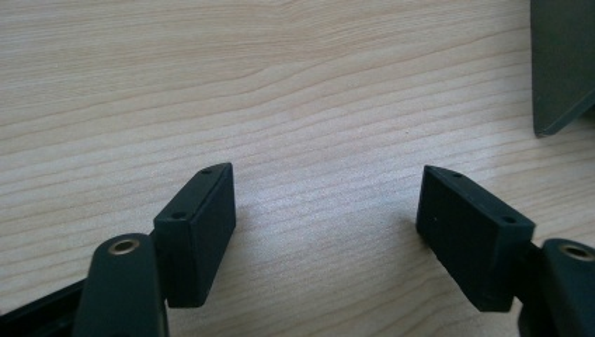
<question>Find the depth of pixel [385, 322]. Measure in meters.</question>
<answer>0.094</answer>
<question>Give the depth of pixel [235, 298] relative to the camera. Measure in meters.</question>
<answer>0.097</answer>
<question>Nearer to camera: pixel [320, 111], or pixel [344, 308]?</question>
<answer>pixel [344, 308]</answer>
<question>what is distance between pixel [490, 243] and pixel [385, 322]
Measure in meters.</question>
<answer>0.047</answer>
